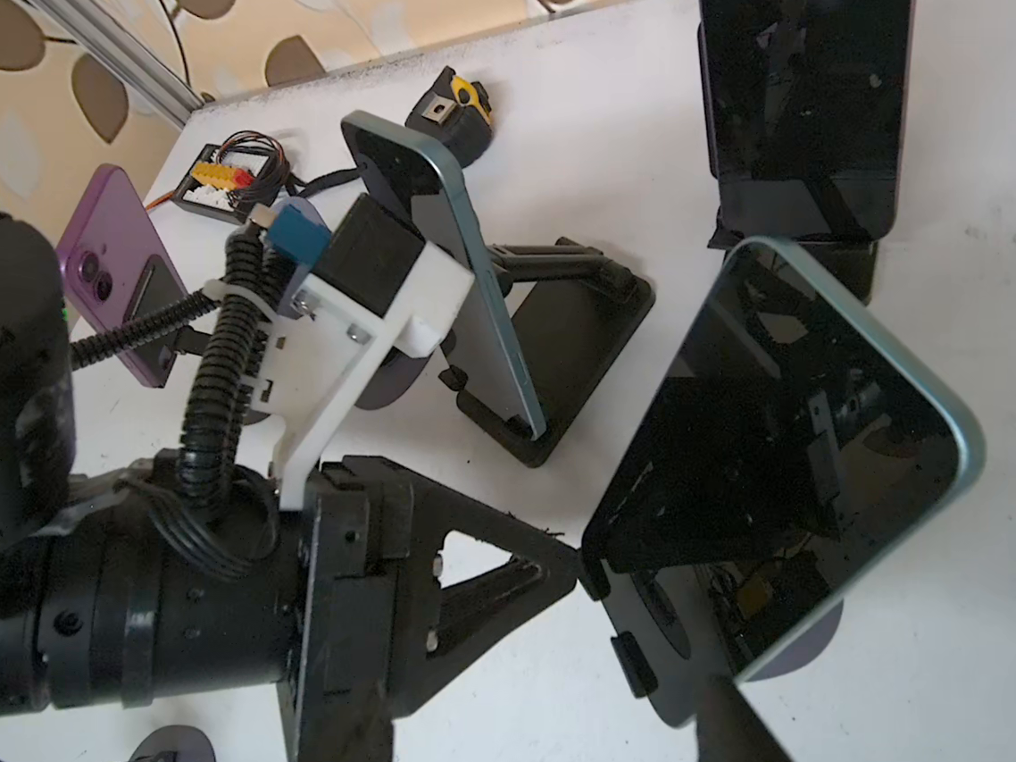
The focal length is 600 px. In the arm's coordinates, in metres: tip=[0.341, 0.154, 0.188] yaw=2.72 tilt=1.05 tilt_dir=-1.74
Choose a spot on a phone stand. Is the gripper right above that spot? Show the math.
Phone stand: pixel (662, 682)
Spot straight below the gripper: (723, 726)
Gap right in the image ~ -0.008 m
Gap up in the image ~ 0.012 m
Image right, in the arm's axes = (cos(yaw), sin(yaw)) = (cos(2.72), sin(2.72)) = (-0.912, 0.409)
Image up, in the arm's axes = (-sin(yaw), cos(yaw)) = (-0.409, -0.912)
Move = gap right * image right + gap up * image up = -0.008 * (-0.912, 0.409) + 0.012 * (-0.409, -0.912) = (0.002, -0.014) m
New position = tip + move = (0.341, 0.154) + (0.002, -0.014) = (0.343, 0.140) m
Length of the move = sqrt(0.002**2 + (-0.014)**2) = 0.014 m
Lined up (within 0.02 m)? 0.014 < 0.02, so yes
